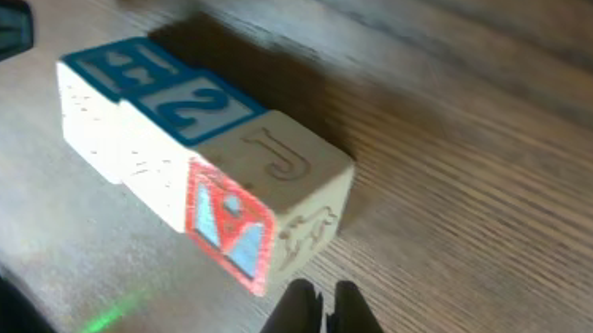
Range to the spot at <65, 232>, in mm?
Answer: approximately 302 mm
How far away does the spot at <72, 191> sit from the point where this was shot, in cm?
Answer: approximately 27.1 cm
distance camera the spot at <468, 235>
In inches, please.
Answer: approximately 4.7 in
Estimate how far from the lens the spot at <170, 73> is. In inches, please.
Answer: approximately 6.1 in
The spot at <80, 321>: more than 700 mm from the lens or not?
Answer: no
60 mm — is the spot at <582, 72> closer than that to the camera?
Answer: no
